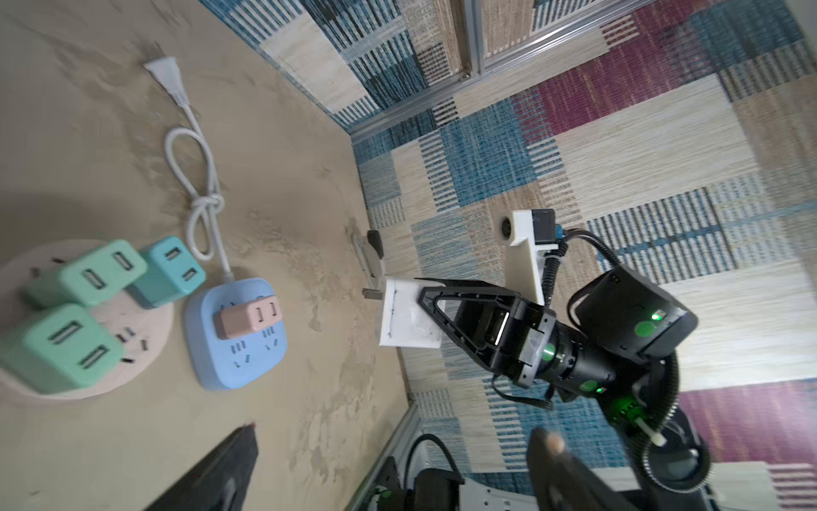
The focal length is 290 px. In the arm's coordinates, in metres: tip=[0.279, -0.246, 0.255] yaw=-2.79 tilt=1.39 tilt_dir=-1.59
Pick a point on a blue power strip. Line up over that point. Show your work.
Blue power strip: at (228, 363)
Spot straight below the gripper: (36, 456)
Gap right in the picture ≈ 0.088 m
Gap up in the picture ≈ 0.077 m
Picture right, in the arm's axes = (cos(yaw), sin(yaw)) = (cos(-2.79), sin(-2.79)) = (-0.939, -0.344)
Picture up, in the arm's axes = (-sin(yaw), cos(yaw)) = (0.344, -0.939)
Move = gap right × picture right + gap up × picture up = 0.088 × (-0.939, -0.344) + 0.077 × (0.344, -0.939) = (-0.056, -0.103) m
New position = tip + move = (0.279, -0.246) + (-0.056, -0.103) = (0.223, -0.349) m
Distance to move = √((-0.056)² + (-0.103)²) = 0.117 m
Lined up to begin with (within 0.02 m)? 0.117 ≥ 0.02, so no
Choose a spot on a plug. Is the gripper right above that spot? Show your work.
Plug: at (89, 279)
Spot straight below the gripper: (36, 456)
Gap right in the picture ≈ -0.047 m, after correcting for the viewing angle (in raw pixels, the point is right of the landing spot)
Gap up in the picture ≈ 0.072 m
Picture right, in the arm's axes = (cos(yaw), sin(yaw)) = (cos(-2.79), sin(-2.79)) = (-0.939, -0.344)
Picture up, in the arm's axes = (-sin(yaw), cos(yaw)) = (0.344, -0.939)
Move = gap right × picture right + gap up × picture up = -0.047 × (-0.939, -0.344) + 0.072 × (0.344, -0.939) = (0.069, -0.051) m
New position = tip + move = (0.279, -0.246) + (0.069, -0.051) = (0.348, -0.297) m
Distance to move = √(0.069² + (-0.051)²) = 0.086 m
Lined up (within 0.02 m)? 0.086 ≥ 0.02, so no
